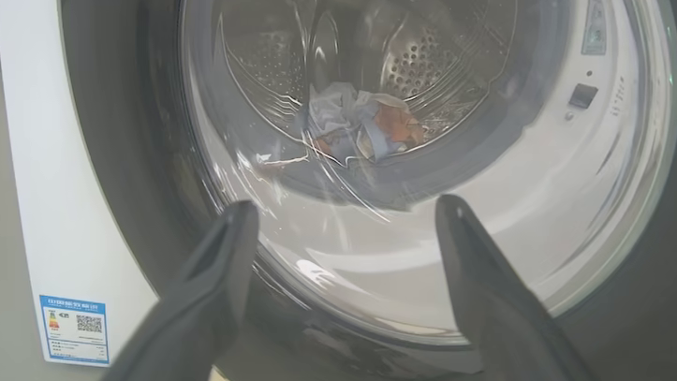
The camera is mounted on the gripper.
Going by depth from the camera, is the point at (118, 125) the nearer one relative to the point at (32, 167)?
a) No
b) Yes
b
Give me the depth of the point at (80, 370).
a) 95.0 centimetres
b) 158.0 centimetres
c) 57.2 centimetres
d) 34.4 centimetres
c
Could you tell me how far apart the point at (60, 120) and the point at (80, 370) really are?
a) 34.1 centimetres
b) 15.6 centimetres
a
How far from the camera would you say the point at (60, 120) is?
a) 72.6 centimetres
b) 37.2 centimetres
b
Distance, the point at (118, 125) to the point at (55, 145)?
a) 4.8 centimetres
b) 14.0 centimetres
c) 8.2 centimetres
c
